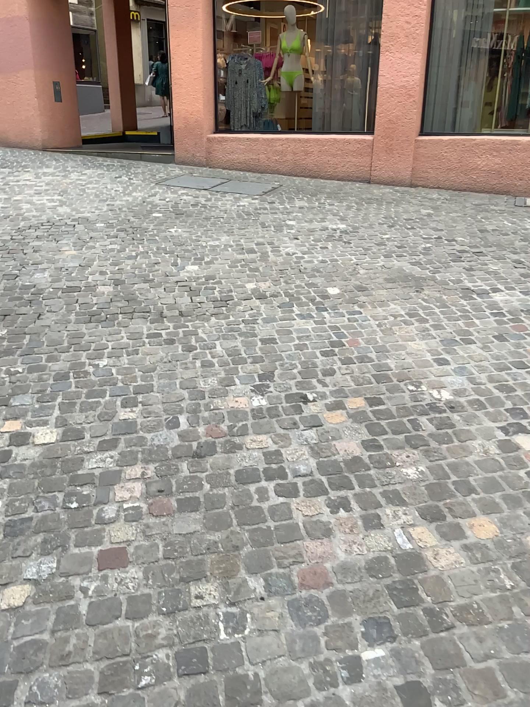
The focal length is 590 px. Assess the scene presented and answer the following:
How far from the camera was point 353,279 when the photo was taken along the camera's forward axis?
13.8ft

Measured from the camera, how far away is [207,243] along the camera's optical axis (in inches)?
192

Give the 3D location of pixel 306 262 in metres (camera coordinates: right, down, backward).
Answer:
(0.33, -0.64, -4.50)

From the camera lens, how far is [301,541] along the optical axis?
6.43 ft

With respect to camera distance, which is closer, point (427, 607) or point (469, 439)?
point (427, 607)

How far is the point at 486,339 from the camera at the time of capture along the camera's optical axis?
10.9ft

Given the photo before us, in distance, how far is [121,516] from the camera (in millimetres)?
2064

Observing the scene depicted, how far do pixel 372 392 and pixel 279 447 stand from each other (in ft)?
2.08

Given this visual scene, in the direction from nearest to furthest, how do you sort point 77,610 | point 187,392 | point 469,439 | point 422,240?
1. point 77,610
2. point 469,439
3. point 187,392
4. point 422,240

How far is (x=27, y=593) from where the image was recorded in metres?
1.76

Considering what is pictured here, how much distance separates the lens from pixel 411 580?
1.81 meters

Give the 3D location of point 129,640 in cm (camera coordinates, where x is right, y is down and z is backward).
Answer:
(-37, 82, -163)

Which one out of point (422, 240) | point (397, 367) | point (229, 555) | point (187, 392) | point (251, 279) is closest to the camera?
point (229, 555)

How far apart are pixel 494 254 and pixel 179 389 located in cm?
306

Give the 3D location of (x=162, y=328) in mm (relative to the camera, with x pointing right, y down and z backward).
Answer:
(-592, -100, -3447)

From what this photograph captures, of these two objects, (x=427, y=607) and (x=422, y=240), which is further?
(x=422, y=240)

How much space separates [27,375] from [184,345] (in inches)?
32.4

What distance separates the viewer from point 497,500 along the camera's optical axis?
2.13 meters

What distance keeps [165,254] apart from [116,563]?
10.3 feet

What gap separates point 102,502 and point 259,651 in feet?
2.70

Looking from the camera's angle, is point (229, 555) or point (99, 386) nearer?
point (229, 555)

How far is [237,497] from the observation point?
2.15 m

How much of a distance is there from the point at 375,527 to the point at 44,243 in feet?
12.5
